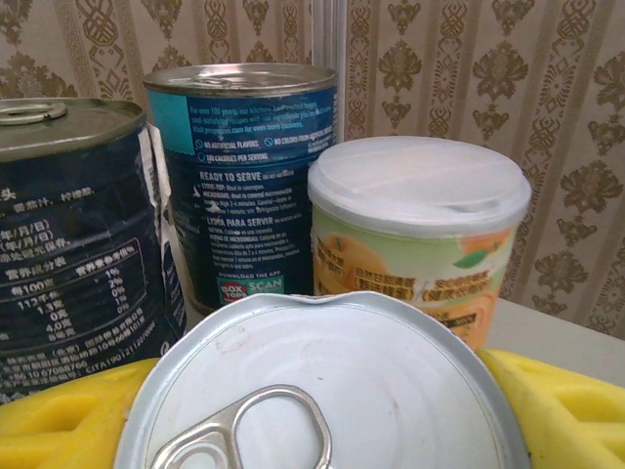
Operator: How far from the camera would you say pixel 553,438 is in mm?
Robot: 65 mm
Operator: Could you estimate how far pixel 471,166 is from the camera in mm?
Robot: 131 mm
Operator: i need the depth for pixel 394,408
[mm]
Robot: 76 mm
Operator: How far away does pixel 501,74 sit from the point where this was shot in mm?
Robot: 501 mm
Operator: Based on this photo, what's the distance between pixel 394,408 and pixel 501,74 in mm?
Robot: 543 mm
